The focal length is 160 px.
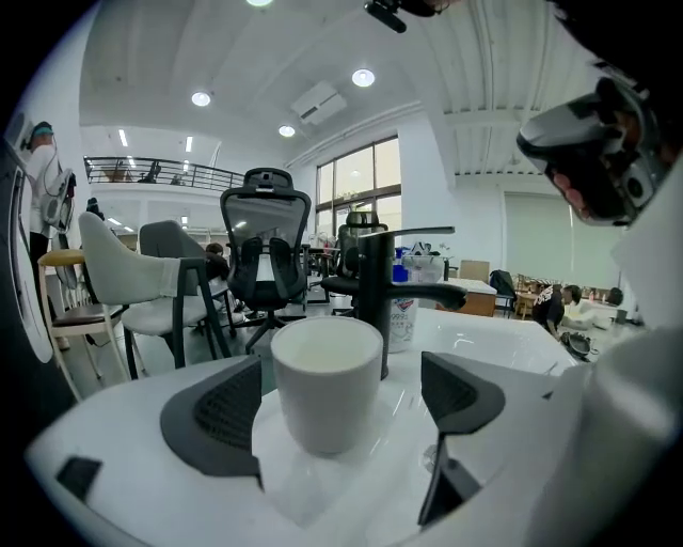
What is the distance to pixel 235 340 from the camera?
1.01m

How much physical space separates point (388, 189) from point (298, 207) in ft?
13.32

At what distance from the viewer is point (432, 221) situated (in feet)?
10.79

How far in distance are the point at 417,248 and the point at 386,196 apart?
77.37 inches

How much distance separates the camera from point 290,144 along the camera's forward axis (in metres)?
5.22

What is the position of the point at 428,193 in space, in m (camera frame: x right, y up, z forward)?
(1.967, 1.864, 3.253)

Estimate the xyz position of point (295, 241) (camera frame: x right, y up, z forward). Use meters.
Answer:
(-0.299, 0.201, 0.966)

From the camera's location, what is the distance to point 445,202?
3.06 metres

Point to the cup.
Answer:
(327, 379)

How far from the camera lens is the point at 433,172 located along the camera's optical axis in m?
3.10

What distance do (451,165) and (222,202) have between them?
10.860 ft

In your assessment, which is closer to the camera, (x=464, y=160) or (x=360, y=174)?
(x=464, y=160)

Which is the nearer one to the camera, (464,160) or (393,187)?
(464,160)

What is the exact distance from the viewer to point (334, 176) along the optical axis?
17.239 feet

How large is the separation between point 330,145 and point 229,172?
11.811 feet

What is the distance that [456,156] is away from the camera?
7.153 ft

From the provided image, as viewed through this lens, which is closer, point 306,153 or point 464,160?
point 464,160

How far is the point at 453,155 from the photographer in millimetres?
2063
